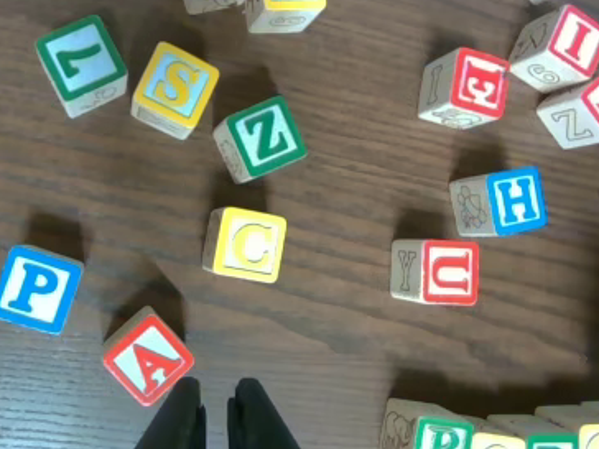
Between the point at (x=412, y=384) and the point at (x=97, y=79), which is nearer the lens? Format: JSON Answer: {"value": "point at (x=97, y=79)"}
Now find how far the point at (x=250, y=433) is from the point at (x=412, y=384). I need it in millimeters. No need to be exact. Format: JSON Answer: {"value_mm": 239}
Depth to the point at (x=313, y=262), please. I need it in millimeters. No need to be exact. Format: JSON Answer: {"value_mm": 278}
